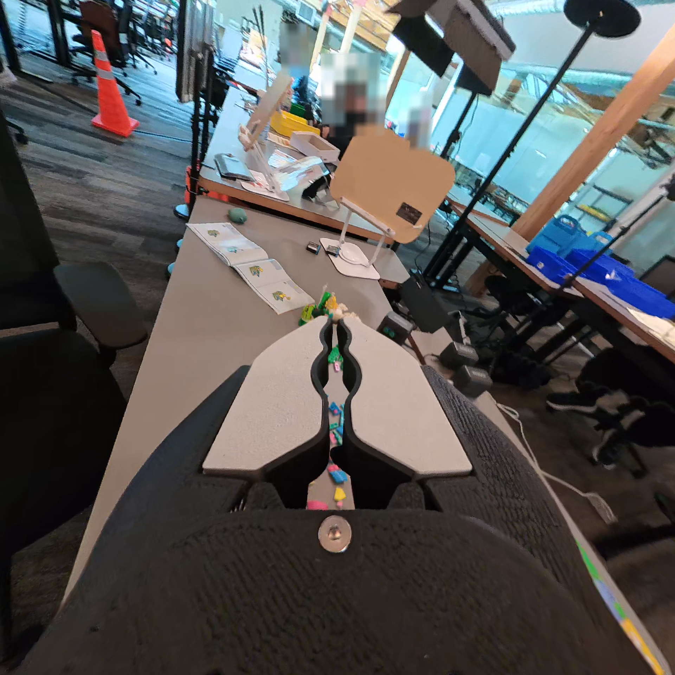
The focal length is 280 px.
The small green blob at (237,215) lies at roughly 85.0 cm from the camera.
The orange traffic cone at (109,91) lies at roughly 252.8 cm from the camera.
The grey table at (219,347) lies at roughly 51.6 cm from the camera.
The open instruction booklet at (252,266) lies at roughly 71.8 cm from the camera.
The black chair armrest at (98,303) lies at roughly 50.2 cm from the camera.
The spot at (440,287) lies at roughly 298.9 cm from the camera.
